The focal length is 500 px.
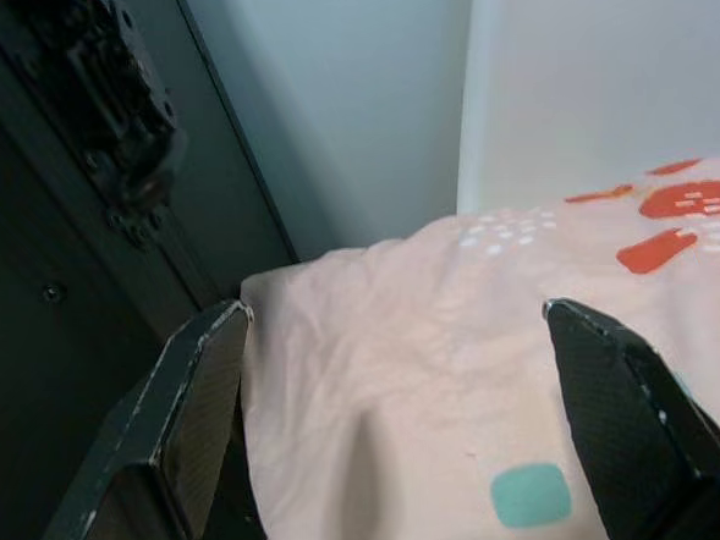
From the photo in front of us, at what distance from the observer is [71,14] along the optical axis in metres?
0.188

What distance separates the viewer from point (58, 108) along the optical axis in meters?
0.174

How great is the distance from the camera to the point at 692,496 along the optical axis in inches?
2.58

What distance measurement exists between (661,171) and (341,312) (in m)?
0.198

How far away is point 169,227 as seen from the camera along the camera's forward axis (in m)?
0.238

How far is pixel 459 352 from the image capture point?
0.680ft

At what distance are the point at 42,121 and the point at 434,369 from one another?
167mm

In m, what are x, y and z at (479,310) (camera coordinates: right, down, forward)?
(0.054, 0.019, 0.226)

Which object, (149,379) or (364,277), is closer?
(149,379)

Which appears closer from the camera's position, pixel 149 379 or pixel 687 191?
pixel 149 379

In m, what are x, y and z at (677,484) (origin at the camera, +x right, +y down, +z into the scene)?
(0.043, 0.029, 0.066)

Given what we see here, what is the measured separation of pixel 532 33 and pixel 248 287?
25.7 cm

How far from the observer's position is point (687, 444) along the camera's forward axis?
6.7 centimetres

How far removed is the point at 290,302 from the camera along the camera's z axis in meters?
0.275

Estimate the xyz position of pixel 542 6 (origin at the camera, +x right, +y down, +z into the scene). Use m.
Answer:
(0.124, -0.179, 0.332)

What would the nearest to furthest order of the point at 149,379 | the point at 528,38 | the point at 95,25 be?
the point at 149,379 → the point at 95,25 → the point at 528,38

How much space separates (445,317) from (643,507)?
15.7 centimetres

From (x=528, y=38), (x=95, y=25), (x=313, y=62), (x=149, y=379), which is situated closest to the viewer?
(x=149, y=379)

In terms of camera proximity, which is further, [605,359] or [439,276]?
[439,276]

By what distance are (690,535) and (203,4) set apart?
54.2 centimetres

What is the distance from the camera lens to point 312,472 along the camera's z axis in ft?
0.617

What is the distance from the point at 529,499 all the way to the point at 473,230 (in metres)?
0.159

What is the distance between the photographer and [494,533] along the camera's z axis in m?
0.148
